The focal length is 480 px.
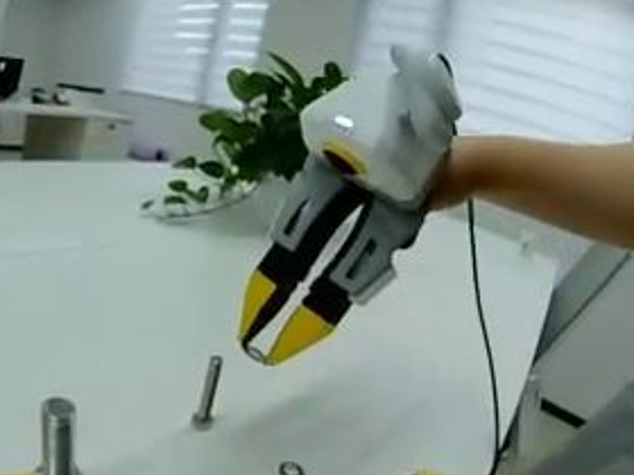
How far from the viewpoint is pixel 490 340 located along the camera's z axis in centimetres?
70.3

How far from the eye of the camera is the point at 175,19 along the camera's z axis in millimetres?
3751

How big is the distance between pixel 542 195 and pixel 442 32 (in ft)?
8.395

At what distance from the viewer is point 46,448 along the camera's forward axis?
0.688ft

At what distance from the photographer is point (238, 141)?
3.034 feet

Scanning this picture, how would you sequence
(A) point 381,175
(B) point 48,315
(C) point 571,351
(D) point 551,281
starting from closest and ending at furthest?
(A) point 381,175
(B) point 48,315
(D) point 551,281
(C) point 571,351

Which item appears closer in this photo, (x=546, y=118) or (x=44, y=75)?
(x=546, y=118)

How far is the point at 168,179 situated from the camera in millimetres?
1232

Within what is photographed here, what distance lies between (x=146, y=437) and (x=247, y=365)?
0.153 m

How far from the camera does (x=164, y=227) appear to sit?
2.664 feet

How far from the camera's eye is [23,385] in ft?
0.994

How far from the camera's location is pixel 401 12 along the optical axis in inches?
104.00

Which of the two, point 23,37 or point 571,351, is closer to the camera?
point 571,351

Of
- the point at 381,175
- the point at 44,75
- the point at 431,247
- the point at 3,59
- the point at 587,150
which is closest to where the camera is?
the point at 381,175

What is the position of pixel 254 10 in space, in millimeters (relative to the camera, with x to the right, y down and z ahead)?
(-396, -1716, 3284)

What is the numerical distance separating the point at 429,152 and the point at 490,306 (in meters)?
0.730

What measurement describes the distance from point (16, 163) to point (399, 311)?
96.6 cm

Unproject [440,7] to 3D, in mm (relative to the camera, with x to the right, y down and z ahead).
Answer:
(775, -1330, 2509)

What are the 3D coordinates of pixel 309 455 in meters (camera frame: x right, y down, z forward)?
(-0.001, 0.166, 0.339)

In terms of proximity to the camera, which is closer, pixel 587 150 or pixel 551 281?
pixel 587 150

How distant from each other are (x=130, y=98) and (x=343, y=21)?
7.201ft

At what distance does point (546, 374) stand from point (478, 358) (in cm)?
188.7

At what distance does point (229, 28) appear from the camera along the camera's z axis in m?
3.418
